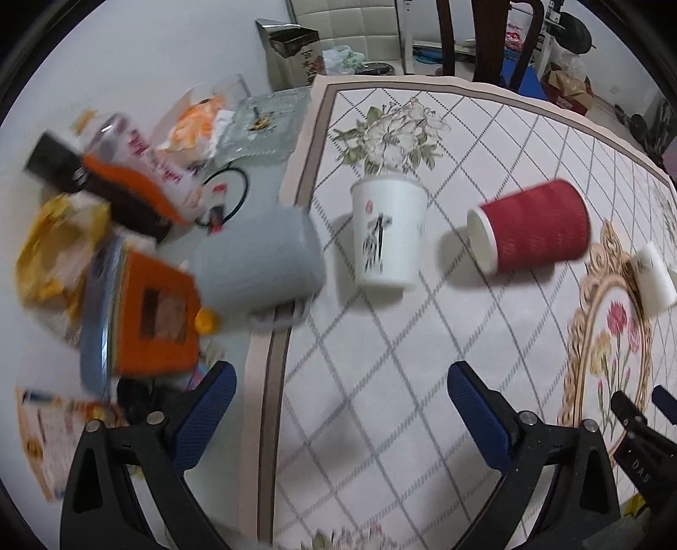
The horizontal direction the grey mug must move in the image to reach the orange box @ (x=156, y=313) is left.
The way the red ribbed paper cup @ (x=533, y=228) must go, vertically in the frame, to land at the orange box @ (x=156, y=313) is down.
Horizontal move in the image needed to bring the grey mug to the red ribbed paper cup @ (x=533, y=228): right.
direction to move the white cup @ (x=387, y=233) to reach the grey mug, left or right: left
